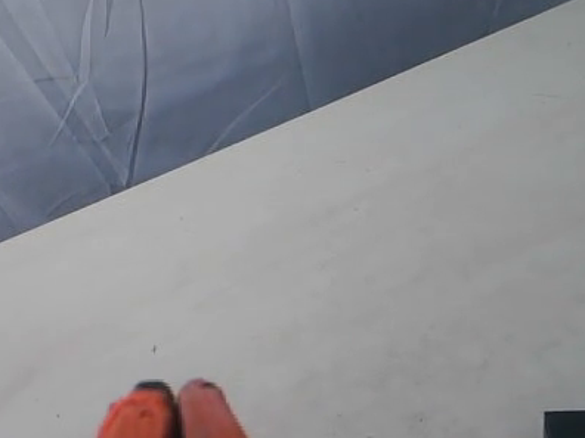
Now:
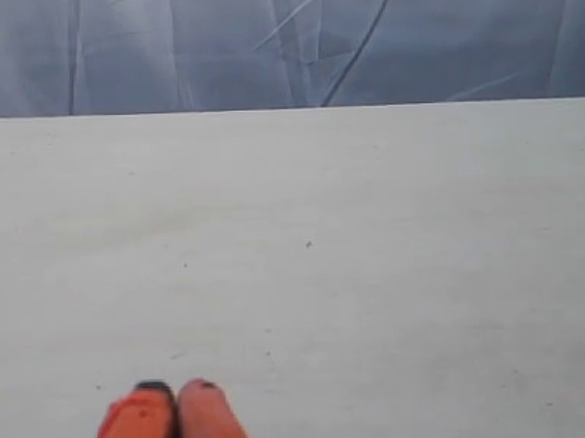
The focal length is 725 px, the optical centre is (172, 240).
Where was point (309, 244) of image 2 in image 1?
[155, 347]
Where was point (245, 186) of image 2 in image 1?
[86, 304]
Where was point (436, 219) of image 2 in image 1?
[248, 279]
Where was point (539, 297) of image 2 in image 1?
[342, 330]
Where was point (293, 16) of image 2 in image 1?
[72, 107]
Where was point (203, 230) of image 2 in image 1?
[63, 369]
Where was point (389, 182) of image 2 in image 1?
[202, 253]
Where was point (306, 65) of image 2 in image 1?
[101, 141]
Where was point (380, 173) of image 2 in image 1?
[192, 246]
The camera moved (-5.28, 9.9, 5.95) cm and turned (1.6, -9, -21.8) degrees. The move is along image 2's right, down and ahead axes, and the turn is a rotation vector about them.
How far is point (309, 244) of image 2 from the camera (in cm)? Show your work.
Match in image 1: (155, 347)
Lens distortion: small
Corrected for the turn = (155, 347) rotated by (-1.6, 9, 21.8) degrees = (224, 375)
Disparity in y = 375 − 244 = 131 px
Pixels from centre = 375 − 240 = 135 px
Depth = (focal length × move down − pixels from centre × move ahead) ÷ disparity = (725 × 9.9 − 135 × 5.95) ÷ 131 = (7177.5 − 803.25) ÷ 131 = 6374.25 ÷ 131 = 48.7 cm
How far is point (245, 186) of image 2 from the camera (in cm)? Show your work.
Match in image 1: (86, 304)
Lens distortion: small
Corrected for the turn = (86, 304) rotated by (-1.6, 9, 21.8) degrees = (176, 308)
Disparity in y = 308 − 186 = 122 px
Pixels from centre = 308 − 240 = 68 px
Depth = (focal length × move down − pixels from centre × move ahead) ÷ disparity = (725 × 9.9 − 68 × 5.95) ÷ 122 = (7177.5 − 404.6) ÷ 122 = 6772.9 ÷ 122 = 55.5 cm
